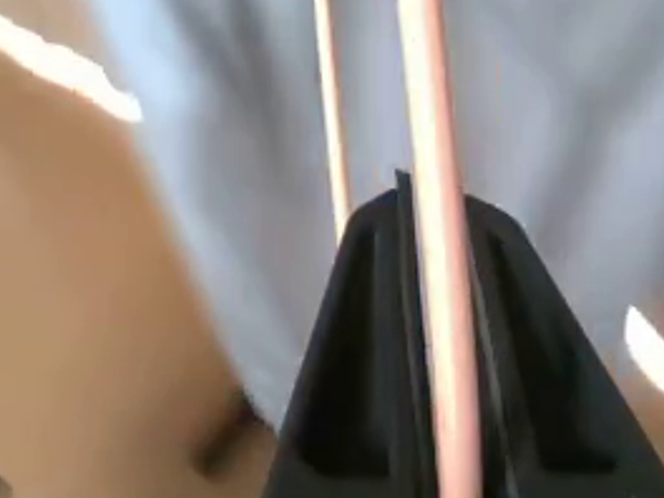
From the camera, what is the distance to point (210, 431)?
1.150 meters

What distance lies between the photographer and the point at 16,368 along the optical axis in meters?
1.246

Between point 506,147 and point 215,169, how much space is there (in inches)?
8.51

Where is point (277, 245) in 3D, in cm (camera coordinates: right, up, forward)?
(-3.8, 0.3, 60.0)

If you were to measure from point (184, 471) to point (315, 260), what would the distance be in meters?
0.596

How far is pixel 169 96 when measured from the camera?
1.507 feet

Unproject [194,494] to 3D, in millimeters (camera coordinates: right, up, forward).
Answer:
(-183, -330, 1103)

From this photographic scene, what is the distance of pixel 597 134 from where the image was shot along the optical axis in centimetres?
60.3

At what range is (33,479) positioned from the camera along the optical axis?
1155 mm

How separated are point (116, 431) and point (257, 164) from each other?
2.468 ft

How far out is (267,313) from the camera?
2.078 ft

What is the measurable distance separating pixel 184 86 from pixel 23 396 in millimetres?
904

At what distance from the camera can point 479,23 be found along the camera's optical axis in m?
0.499

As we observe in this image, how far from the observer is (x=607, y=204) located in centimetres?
66.9

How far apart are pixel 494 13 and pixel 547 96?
89 millimetres

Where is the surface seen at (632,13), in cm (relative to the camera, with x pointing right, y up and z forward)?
(19.5, 15.2, 51.8)

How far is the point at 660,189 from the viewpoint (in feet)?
2.126
